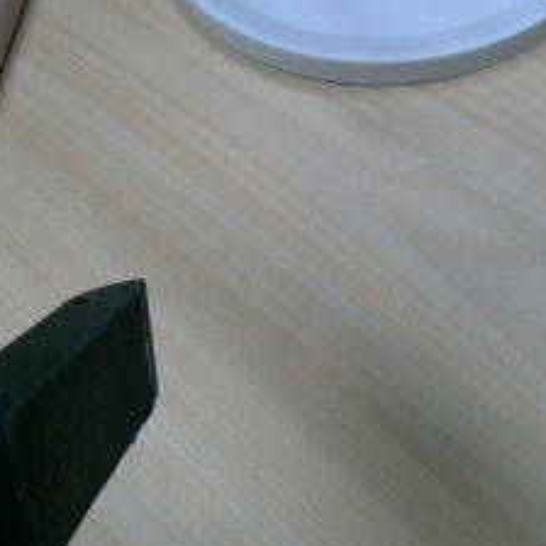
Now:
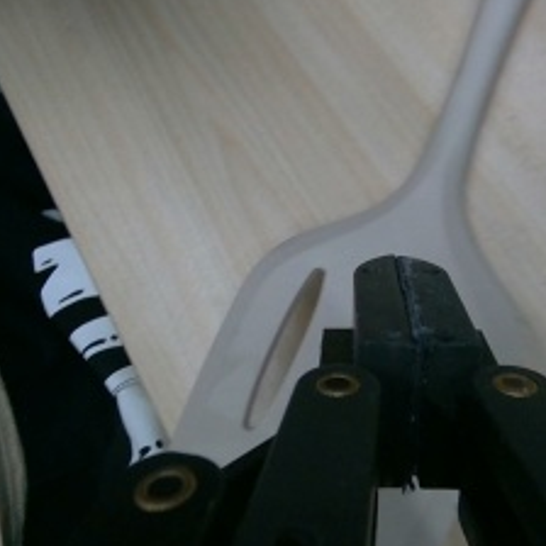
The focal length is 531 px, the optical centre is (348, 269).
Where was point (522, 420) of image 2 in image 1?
on the gripper
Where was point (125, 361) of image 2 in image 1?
out of view
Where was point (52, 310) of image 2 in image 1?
out of view
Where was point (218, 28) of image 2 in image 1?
out of view
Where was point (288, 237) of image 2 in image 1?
out of view
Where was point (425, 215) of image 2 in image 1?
out of view
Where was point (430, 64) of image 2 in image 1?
out of view
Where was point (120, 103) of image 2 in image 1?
out of view
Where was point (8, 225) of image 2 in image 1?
out of view
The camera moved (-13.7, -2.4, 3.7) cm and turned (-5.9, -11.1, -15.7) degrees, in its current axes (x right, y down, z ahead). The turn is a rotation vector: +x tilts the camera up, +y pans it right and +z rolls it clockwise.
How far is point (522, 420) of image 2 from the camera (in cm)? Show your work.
In image 1: it moves with the camera, so can't triangulate
Estimated depth ≈ 6.5 cm
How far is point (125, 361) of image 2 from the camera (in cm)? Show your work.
In image 1: out of view, so can't triangulate
Estimated depth ≈ 18.6 cm
